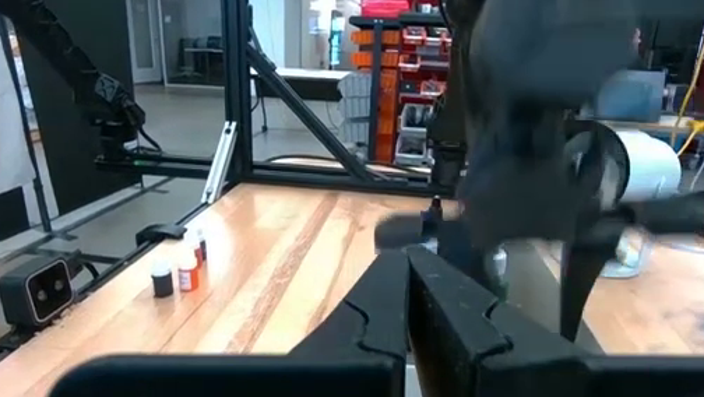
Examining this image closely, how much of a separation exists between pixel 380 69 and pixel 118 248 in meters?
1.696

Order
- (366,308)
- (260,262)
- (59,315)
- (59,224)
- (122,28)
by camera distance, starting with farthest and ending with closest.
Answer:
1. (122,28)
2. (59,224)
3. (260,262)
4. (59,315)
5. (366,308)

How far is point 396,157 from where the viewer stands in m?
2.547

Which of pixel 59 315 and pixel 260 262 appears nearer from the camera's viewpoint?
pixel 59 315

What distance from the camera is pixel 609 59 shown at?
0.183m

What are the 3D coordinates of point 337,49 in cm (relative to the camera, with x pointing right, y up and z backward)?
(-14.0, 143.3, -432.5)

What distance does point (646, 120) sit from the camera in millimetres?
2076

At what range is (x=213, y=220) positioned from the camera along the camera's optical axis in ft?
2.108

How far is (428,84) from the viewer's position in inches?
94.53

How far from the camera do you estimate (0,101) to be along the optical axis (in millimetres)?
2139

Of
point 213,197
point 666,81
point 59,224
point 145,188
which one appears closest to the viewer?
point 213,197

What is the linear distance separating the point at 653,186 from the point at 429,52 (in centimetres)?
201.9

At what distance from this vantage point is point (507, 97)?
192mm

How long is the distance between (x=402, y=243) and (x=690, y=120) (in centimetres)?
241.9

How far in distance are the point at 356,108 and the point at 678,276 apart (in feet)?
7.885

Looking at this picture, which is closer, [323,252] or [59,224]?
[323,252]

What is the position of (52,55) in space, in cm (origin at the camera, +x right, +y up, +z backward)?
(-44.2, 21.1, -66.6)

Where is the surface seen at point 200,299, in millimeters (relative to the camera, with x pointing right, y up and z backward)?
(-149, -100, -453)

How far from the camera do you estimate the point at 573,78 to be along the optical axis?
0.602ft

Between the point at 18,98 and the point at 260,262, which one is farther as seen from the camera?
the point at 18,98

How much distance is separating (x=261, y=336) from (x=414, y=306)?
341mm

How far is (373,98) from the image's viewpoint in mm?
2675

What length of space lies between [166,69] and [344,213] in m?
4.504
